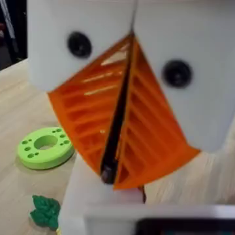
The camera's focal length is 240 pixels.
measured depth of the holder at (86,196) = 11.8 centimetres
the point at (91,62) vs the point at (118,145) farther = the point at (118,145)
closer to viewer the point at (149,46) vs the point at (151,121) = the point at (149,46)
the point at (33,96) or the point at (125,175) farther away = the point at (33,96)
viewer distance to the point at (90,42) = 10.9 centimetres
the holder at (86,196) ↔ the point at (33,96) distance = 49.5 centimetres
